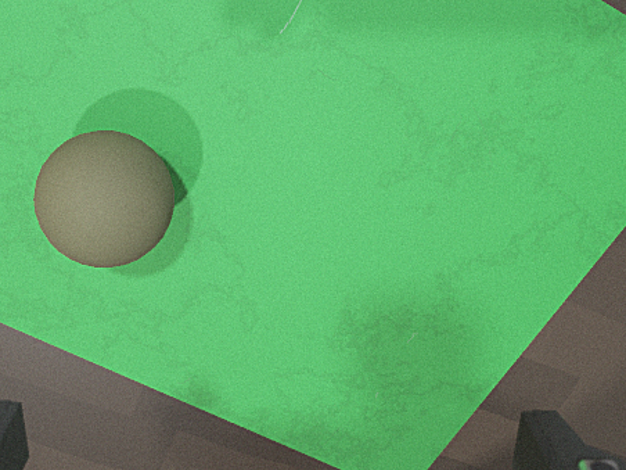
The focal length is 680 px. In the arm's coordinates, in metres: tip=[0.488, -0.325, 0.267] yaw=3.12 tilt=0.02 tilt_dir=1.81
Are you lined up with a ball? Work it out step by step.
Ball: at (104, 198)
Where the gripper would land: (271, 168)
Error right in the picture ~ -0.062 m
Error up in the picture ~ 0.006 m, after correcting for the viewing angle (in raw pixels, the point is below the landing spot)
Picture right, in the arm's axes = (cos(yaw), sin(yaw)) = (cos(3.12), sin(3.12)) = (-1.000, 0.022)
Picture up, in the arm's axes = (-sin(yaw), cos(yaw)) = (-0.022, -1.000)
Move = error right * picture right + error up * picture up = -0.062 * (-1.000, 0.022) + 0.006 * (-0.022, -1.000) = (0.062, -0.007) m
Goal = tip + move = (0.488, -0.325) + (0.062, -0.007) = (0.550, -0.332) m
Length of the move = sqrt(0.062**2 + (-0.007)**2) = 0.062 m
Lined up (within 0.02 m)? 0.062 >= 0.02, so no
